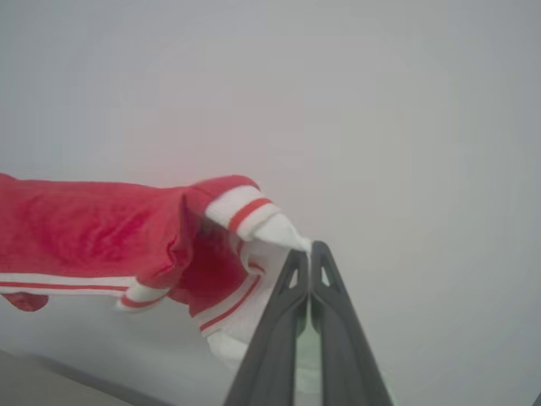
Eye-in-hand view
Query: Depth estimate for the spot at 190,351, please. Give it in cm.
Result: Along the camera's viewing axis, the spot at 190,351 is 42.8 cm out.
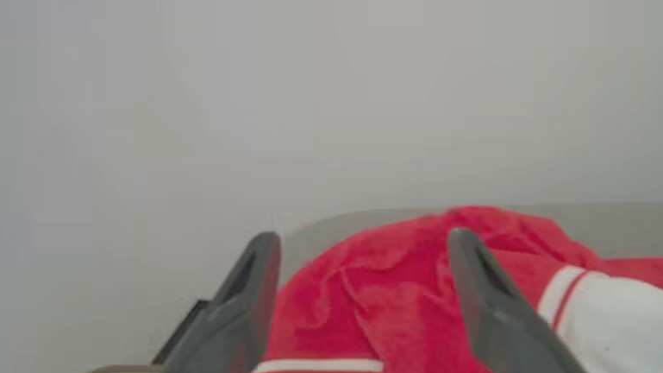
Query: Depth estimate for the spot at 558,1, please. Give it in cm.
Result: Along the camera's viewing axis, the spot at 558,1 is 42.9 cm out.
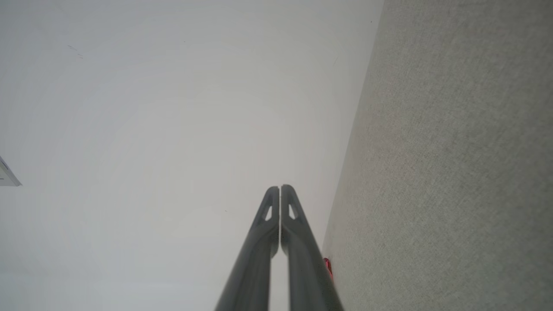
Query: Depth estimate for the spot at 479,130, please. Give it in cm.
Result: Along the camera's viewing axis, the spot at 479,130 is 14.1 cm out.
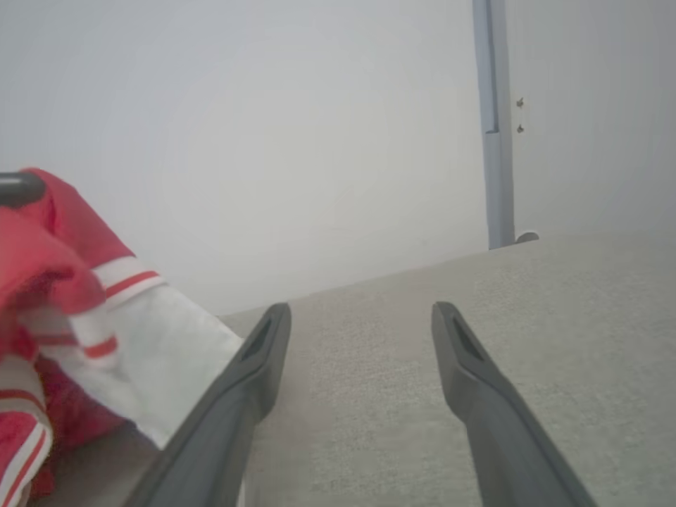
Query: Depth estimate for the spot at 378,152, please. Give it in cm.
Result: Along the camera's viewing axis, the spot at 378,152 is 50.2 cm out.
